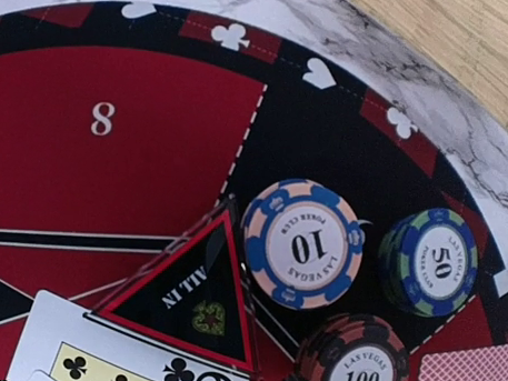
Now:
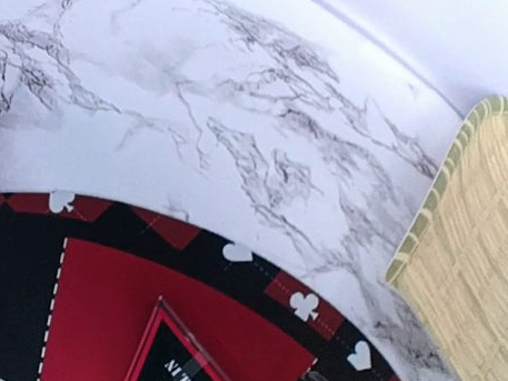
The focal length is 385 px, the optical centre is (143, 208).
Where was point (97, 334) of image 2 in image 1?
[18, 136]
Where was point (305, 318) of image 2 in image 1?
[235, 47]
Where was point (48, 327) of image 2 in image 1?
out of view
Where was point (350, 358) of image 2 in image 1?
[306, 77]
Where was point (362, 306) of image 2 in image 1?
[301, 26]
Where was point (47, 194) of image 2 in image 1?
out of view
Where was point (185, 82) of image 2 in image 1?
out of view
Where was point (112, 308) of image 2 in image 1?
[26, 104]
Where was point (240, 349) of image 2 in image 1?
[173, 95]
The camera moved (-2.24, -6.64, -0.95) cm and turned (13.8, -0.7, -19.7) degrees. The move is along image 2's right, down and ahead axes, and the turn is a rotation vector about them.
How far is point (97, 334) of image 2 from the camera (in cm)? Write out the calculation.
Match in image 1: (18, 136)
Lens distortion: too large to triangulate
Depth ≈ 16.8 cm
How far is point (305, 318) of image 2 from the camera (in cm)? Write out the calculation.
Match in image 1: (235, 47)
Lens distortion: too large to triangulate
Depth ≈ 16.8 cm
